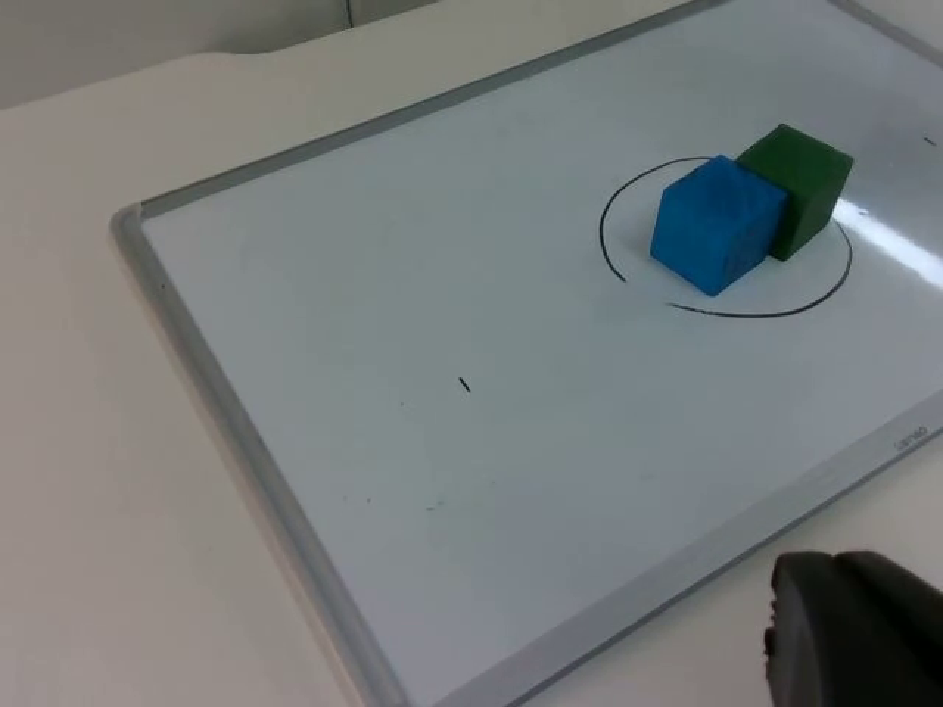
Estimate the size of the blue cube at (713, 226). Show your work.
True span ≈ 6.9 cm
Edges: (683, 278), (746, 170)
Apparent span = √((746 − 683)² + (278 − 170)²) = 125 px
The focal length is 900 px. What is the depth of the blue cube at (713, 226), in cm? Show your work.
Depth = focal length × true span ÷ apparent span = 900 × 6.9 ÷ 125 = 49.7 cm
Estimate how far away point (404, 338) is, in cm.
50.4
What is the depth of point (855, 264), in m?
0.54
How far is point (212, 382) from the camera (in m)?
0.49
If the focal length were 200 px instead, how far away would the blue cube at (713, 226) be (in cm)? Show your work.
Depth = focal length × true span ÷ apparent span = 200 × 6.9 ÷ 125 = 11.0 cm
